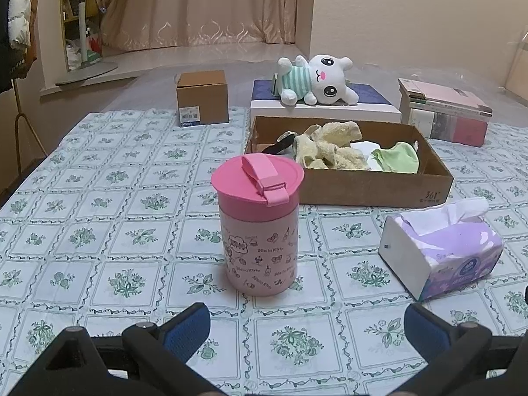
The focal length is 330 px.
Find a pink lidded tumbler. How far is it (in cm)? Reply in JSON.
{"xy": [257, 224], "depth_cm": 30.5}
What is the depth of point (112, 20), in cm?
162.2
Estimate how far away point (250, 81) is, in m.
1.04
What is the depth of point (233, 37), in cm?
192.7
